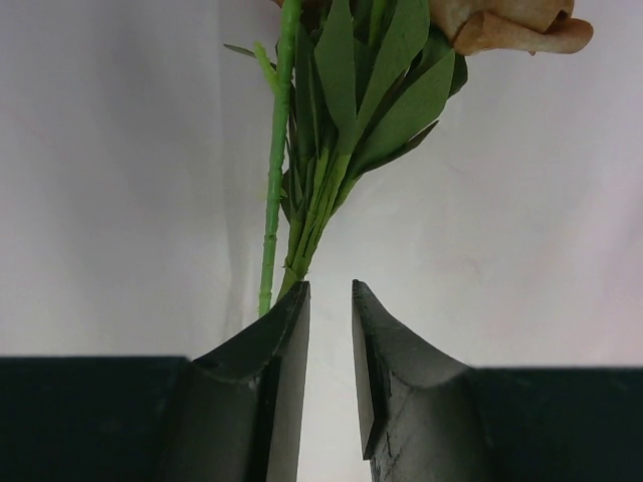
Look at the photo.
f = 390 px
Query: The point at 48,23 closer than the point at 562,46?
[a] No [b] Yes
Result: [a]
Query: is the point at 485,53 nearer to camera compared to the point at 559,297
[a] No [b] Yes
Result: [b]
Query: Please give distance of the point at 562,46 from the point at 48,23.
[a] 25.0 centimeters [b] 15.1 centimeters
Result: [b]
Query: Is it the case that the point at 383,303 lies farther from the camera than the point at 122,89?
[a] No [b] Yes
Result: [b]
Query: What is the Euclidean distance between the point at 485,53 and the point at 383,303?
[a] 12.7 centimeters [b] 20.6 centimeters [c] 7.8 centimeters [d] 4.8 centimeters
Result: [a]
